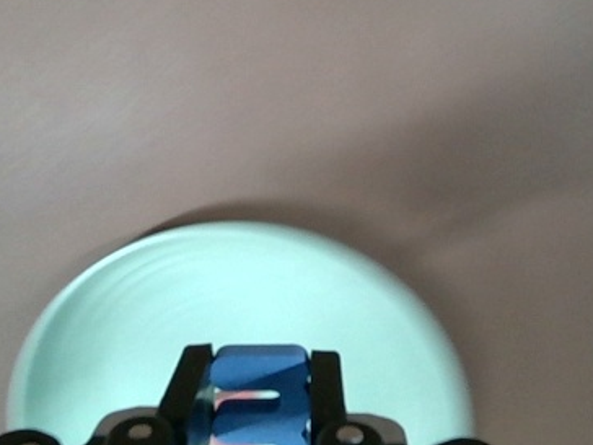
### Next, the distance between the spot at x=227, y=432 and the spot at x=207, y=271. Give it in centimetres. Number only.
14.0

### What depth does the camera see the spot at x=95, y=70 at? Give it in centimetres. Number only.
26.7

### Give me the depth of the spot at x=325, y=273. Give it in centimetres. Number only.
27.8

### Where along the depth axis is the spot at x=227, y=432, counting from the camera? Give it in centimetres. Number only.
14.9

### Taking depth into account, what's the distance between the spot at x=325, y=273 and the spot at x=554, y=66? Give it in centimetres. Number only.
13.1

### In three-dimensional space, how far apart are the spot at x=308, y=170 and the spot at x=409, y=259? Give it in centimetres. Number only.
6.1

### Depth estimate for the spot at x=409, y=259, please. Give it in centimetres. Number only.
28.6

